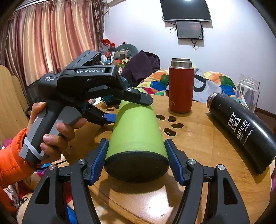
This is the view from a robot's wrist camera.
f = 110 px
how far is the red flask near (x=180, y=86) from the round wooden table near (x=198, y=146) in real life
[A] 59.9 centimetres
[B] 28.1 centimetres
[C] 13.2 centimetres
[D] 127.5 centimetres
C

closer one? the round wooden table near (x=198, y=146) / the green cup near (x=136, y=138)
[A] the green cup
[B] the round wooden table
A

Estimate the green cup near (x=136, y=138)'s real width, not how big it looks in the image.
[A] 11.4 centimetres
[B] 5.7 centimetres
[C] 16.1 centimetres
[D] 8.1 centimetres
B

